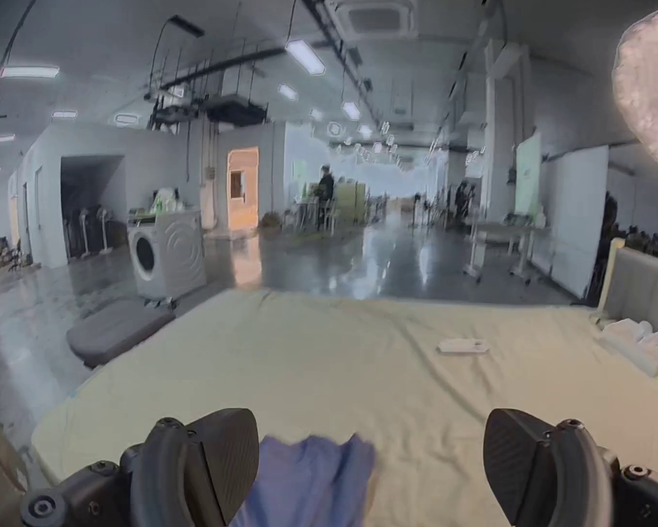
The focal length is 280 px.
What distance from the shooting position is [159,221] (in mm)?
2179

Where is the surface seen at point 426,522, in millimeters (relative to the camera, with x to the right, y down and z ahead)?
(128, 389, 268)

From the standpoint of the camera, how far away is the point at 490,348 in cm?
74.2

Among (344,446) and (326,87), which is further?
(326,87)

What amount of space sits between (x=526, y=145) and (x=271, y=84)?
6.580 metres

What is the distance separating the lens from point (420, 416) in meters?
0.505

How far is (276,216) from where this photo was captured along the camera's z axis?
710.0cm

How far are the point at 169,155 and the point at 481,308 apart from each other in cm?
796.1

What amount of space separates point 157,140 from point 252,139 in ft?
8.521

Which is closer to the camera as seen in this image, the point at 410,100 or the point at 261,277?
the point at 261,277

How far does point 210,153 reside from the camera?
7.115 m

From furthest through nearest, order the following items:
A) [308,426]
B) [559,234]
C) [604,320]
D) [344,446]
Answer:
1. [559,234]
2. [604,320]
3. [308,426]
4. [344,446]

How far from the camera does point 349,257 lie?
430.1cm

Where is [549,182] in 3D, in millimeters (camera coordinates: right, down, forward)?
(3225, -1318, 3099)

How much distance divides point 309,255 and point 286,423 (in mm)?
3914

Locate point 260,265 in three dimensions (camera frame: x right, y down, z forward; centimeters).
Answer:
(-100.6, 2.2, 395.1)

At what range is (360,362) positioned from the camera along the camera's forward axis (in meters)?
0.731

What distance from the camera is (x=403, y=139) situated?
22.624ft

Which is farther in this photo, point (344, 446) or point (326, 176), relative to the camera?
point (326, 176)

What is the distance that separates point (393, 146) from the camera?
688.2 cm

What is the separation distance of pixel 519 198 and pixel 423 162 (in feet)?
11.205

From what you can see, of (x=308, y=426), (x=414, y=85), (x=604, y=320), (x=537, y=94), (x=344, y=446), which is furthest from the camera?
(x=414, y=85)

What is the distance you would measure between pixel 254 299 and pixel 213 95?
7.414 m
